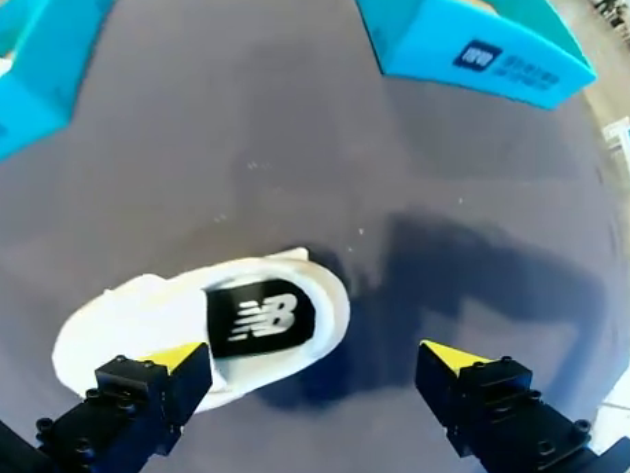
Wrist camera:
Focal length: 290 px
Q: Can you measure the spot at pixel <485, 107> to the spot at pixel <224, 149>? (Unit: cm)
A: Best guess: 36.1 cm.
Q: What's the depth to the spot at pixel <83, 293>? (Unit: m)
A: Close to 0.233 m.
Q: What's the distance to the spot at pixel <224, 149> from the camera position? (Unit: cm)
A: Looks like 27.6 cm.
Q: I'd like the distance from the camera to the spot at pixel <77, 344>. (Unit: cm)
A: I'd say 16.0 cm.
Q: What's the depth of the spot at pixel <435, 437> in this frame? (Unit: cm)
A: 26.1 cm or so.
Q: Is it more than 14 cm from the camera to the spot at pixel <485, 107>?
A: yes
